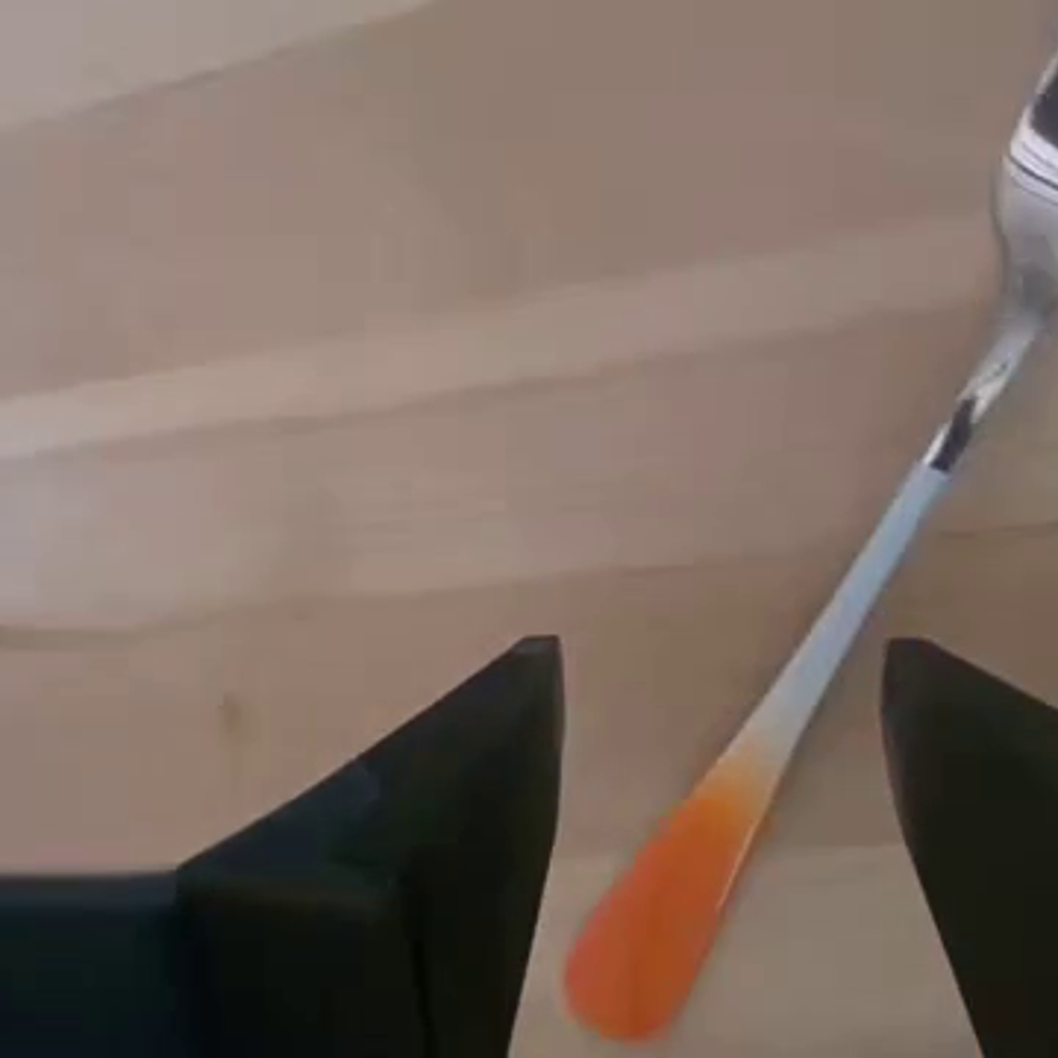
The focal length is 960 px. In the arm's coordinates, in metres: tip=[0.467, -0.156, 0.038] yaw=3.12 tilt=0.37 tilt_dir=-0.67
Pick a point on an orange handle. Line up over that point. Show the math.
Orange handle: pixel (665, 921)
Where the gripper would land: (794, 605)
Offset right in the picture ≈ -0.020 m
Offset up in the picture ≈ -0.055 m
Picture right, in the arm's axes = (cos(yaw), sin(yaw)) = (cos(3.12), sin(3.12)) = (-1.000, 0.022)
Picture up, in the arm's axes = (-sin(yaw), cos(yaw)) = (-0.022, -1.000)
Move = offset right × picture right + offset up × picture up = -0.020 × (-1.000, 0.022) + (-0.055) × (-0.022, -1.000) = (0.021, 0.055) m
New position = tip + move = (0.467, -0.156) + (0.021, 0.055) = (0.488, -0.101) m
Length of the move = √(0.021² + 0.055²) = 0.059 m
Lined up to begin with (within 0.02 m)? 0.059 ≥ 0.02, so no
